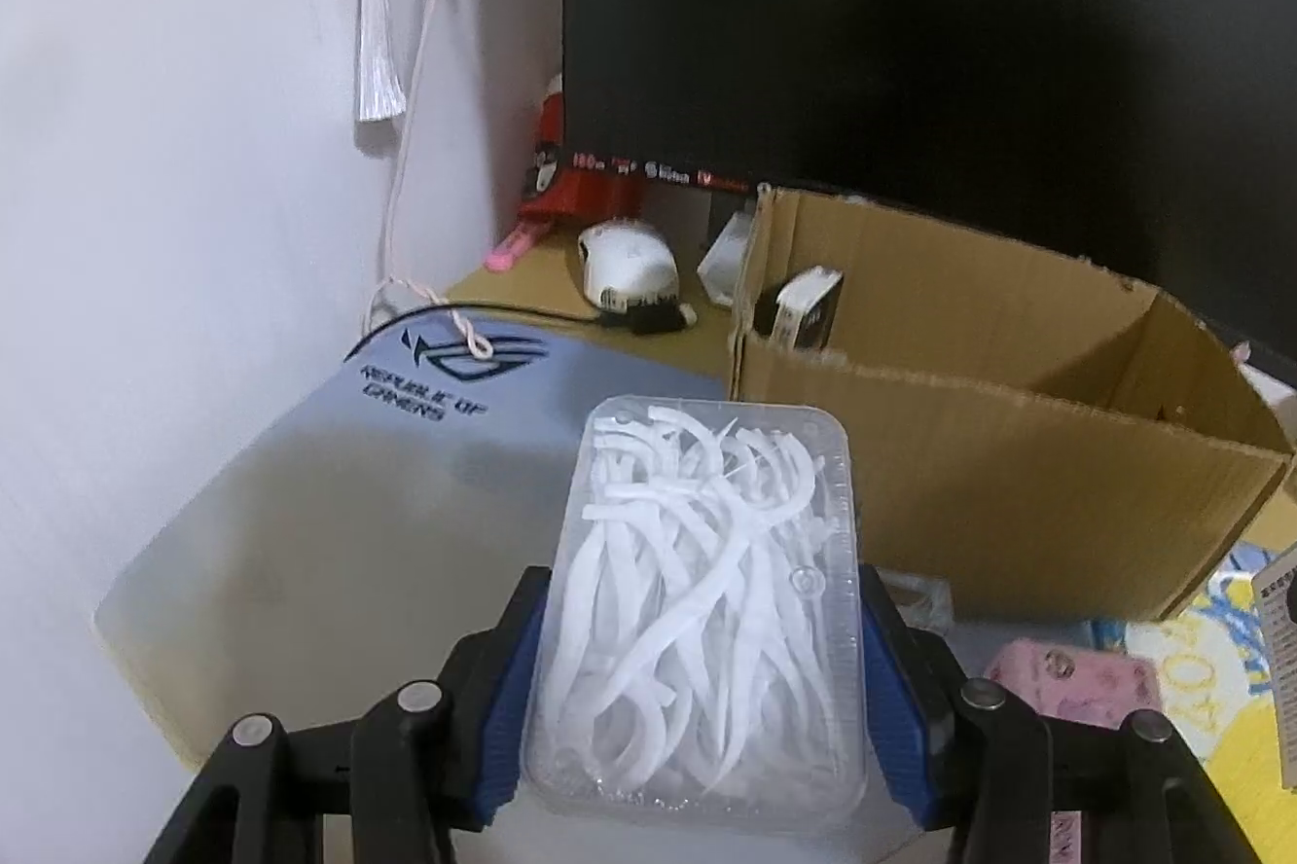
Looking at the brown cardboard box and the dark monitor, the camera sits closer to the brown cardboard box.
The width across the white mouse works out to six centimetres.
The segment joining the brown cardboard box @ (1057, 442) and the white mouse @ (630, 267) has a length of twenty-nine centimetres.
